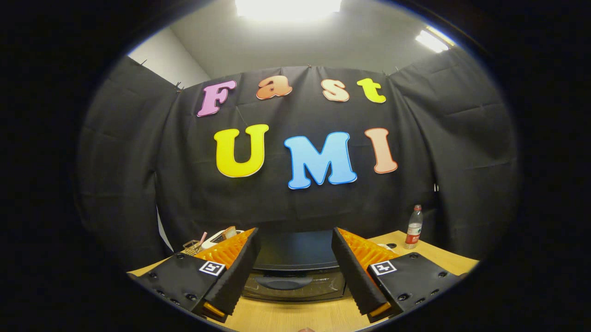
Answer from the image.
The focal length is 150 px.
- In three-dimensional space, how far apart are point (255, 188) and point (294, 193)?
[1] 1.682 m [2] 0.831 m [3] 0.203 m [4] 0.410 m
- [3]
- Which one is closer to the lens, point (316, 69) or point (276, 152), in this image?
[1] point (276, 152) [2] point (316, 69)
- [1]
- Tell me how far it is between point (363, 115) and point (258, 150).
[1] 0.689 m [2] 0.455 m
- [1]
